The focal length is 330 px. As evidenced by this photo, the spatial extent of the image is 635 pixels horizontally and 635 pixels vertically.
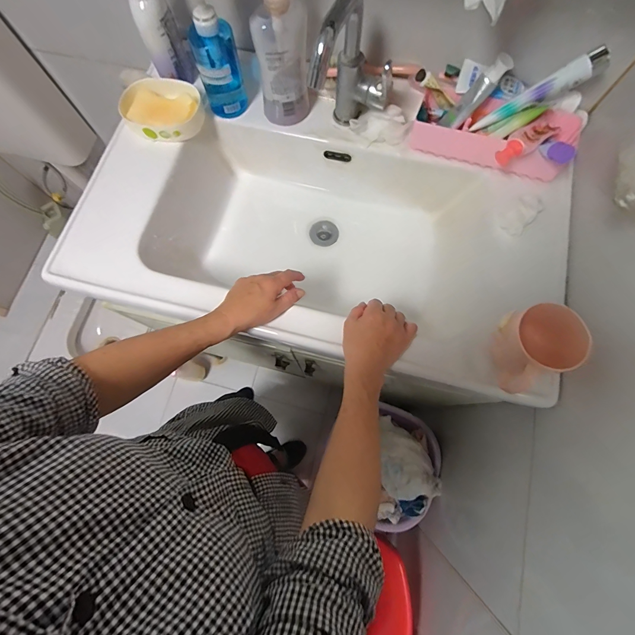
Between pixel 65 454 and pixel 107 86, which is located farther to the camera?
pixel 107 86

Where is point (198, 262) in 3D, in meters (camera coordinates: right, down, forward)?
(-0.231, -0.106, 0.648)

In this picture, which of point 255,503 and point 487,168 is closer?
point 255,503

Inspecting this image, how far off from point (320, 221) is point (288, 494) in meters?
0.517

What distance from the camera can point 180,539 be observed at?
0.232m

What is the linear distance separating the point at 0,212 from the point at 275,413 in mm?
1404

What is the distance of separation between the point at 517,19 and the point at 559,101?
136mm

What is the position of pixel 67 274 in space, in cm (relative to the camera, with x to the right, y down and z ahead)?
(-39.2, -6.8, 52.5)

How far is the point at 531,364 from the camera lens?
39.9cm

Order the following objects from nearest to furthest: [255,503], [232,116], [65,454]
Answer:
[65,454] < [255,503] < [232,116]

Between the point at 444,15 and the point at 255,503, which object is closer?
the point at 255,503

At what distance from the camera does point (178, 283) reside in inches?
21.18

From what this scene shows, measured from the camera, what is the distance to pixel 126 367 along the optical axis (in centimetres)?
38.8

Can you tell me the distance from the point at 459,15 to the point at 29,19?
35.41 inches

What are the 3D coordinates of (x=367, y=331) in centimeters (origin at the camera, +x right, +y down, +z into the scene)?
(6.5, 1.8, 44.0)

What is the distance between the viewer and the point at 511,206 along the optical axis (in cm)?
51.8

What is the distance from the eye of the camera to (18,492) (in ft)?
0.667

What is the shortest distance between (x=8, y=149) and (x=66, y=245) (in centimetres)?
66.2

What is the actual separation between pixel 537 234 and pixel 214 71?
22.81 inches

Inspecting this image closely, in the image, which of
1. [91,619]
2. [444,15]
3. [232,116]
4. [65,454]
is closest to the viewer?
[91,619]

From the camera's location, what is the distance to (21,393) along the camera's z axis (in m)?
0.293

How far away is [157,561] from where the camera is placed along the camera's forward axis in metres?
0.216

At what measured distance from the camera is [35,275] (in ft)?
5.007
